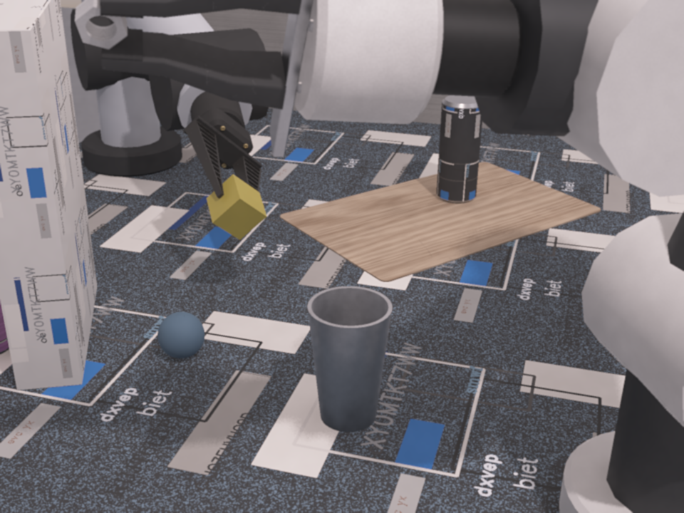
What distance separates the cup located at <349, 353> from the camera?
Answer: 66.3 cm
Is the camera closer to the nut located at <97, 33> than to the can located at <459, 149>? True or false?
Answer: true
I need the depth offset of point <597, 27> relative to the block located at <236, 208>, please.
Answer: -44.6 cm
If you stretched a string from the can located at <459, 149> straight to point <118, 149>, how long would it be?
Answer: 47.9 cm
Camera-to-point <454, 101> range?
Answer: 109.0 cm
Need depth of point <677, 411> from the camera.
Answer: 49.3 cm
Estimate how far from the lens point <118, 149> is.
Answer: 122.0 cm
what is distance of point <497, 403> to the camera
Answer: 74.2 cm
